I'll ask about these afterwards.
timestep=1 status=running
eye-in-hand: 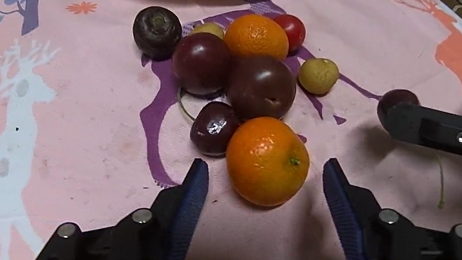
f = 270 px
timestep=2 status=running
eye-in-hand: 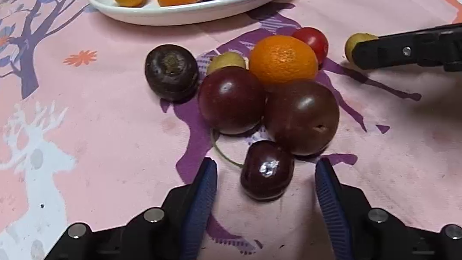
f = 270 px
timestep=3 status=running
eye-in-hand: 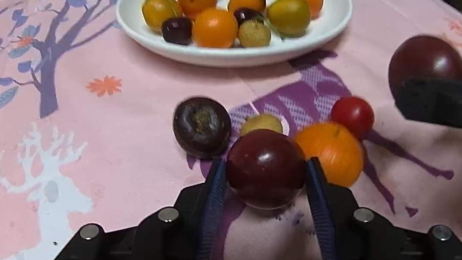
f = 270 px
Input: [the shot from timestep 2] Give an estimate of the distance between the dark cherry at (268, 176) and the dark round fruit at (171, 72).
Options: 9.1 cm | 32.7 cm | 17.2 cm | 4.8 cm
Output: 9.1 cm
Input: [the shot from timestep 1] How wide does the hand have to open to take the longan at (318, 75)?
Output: 2.7 cm.
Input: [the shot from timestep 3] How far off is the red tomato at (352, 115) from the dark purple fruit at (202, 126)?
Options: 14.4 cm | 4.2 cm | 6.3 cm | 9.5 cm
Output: 9.5 cm
